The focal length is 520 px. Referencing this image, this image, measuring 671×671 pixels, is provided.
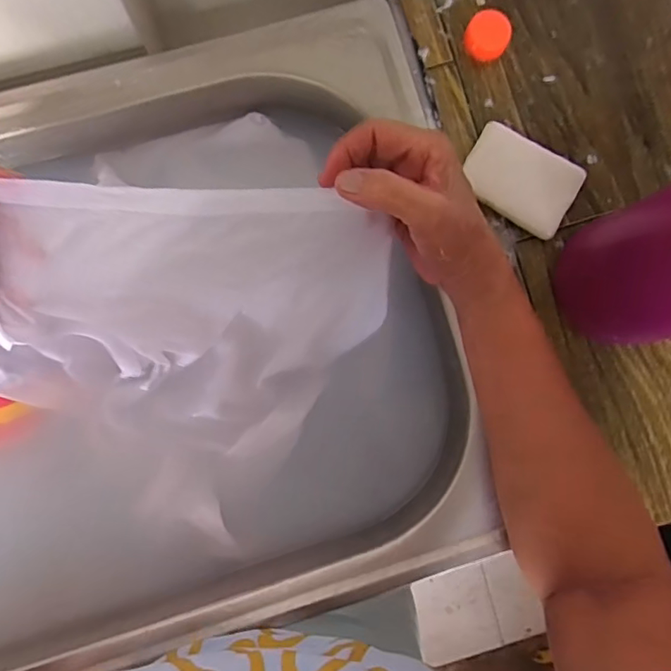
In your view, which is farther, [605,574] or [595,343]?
[595,343]

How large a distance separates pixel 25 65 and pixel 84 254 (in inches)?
8.02

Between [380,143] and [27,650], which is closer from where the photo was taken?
[380,143]

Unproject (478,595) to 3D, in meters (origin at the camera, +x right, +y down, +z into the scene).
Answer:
(0.317, 0.575, 1.156)

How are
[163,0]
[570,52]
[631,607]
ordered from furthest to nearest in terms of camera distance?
[163,0]
[570,52]
[631,607]

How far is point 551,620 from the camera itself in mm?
322

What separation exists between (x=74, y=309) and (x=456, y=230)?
227mm

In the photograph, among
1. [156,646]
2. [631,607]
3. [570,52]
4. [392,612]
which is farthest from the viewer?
[392,612]

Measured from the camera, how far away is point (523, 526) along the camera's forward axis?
0.32 metres

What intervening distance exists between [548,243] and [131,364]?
1.011ft

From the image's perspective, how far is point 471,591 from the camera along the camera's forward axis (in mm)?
1171

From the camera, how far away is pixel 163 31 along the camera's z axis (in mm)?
486

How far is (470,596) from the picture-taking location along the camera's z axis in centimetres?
116.8

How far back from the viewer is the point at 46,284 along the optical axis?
0.29m

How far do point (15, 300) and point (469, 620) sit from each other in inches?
45.81

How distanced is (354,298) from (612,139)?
0.22 metres

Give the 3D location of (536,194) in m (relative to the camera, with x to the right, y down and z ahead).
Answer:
(0.139, -0.098, 0.364)

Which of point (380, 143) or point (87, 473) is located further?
point (87, 473)

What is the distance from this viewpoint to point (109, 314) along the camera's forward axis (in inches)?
12.57

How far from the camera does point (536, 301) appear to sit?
373 mm

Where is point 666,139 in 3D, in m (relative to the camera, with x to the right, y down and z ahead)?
(0.241, -0.142, 0.381)

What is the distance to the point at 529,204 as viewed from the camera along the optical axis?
0.36 meters

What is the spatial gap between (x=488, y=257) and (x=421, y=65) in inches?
6.46
